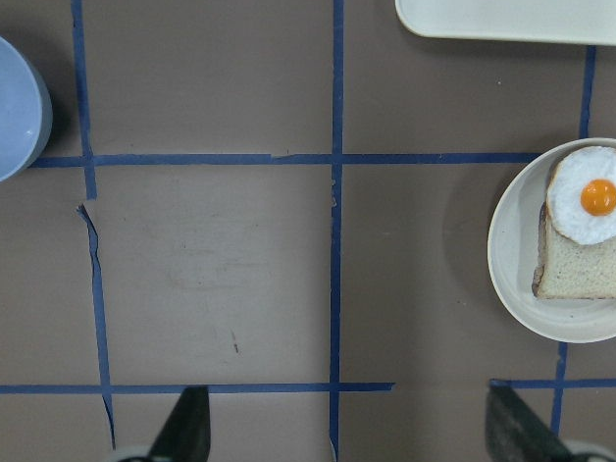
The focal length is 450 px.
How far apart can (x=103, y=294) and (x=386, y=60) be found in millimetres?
363

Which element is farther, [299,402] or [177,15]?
[299,402]

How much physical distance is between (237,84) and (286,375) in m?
0.30

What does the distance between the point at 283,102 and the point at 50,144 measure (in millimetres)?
228

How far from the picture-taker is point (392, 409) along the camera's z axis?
1.595ft

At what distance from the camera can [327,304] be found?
467 mm

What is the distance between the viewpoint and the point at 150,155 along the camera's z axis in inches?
17.38

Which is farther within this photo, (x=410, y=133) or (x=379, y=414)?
(x=379, y=414)

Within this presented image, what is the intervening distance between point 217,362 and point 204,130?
0.24m

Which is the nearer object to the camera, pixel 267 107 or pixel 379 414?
pixel 267 107

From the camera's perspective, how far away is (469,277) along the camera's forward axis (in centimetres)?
46.4

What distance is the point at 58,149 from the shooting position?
439 mm

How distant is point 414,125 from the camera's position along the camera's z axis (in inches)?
17.32

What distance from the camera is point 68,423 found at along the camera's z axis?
484 millimetres

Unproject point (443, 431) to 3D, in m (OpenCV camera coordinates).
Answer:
(0.147, 0.217, 0.491)

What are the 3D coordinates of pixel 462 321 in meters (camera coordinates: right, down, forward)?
(0.160, 0.094, 0.472)

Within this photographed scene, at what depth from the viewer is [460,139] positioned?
1.453 feet

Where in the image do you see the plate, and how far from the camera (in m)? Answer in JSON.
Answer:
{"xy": [507, 252], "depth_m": 0.452}
